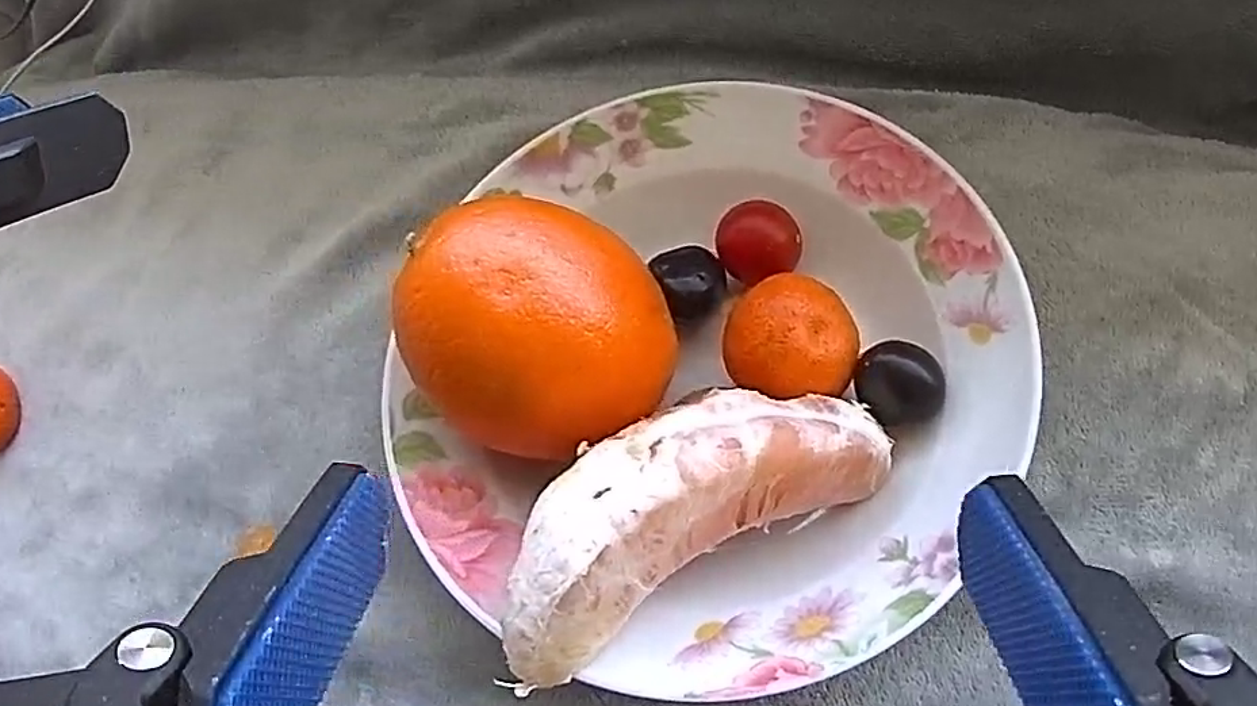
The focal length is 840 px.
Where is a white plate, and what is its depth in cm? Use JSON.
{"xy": [778, 609], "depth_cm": 19.0}
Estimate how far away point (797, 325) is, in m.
0.209
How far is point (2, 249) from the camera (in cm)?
32.6
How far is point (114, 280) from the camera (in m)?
0.303
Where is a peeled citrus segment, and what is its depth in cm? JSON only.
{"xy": [725, 463], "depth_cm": 17.5}
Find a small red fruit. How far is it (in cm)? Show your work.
Location: (755, 242)
Opposite edges: (716, 253), (798, 225)
Size in the image = sqrt((798 - 716)^2 + (253 - 225)^2) = 87 px
Actual size ≈ 2.5 cm
Depth = focal length * actual size / size in the image = 840 * 2.5 / 87 = 24.1 cm
